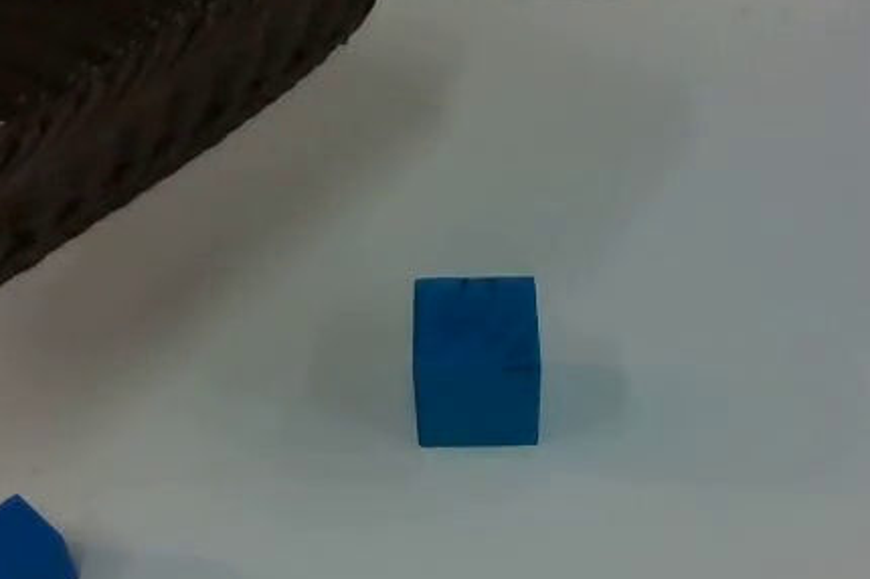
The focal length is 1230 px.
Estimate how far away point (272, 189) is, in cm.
62.1
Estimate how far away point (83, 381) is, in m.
0.541
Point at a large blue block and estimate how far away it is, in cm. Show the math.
Position in the image: (476, 363)
Edges: (477, 278), (477, 446)
Apparent size = 446 - 278 = 168 px
Physical size ≈ 6.8 cm
Depth = focal length * physical size / apparent size = 1230 * 6.8 / 168 = 49.8 cm
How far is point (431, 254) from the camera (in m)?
0.583
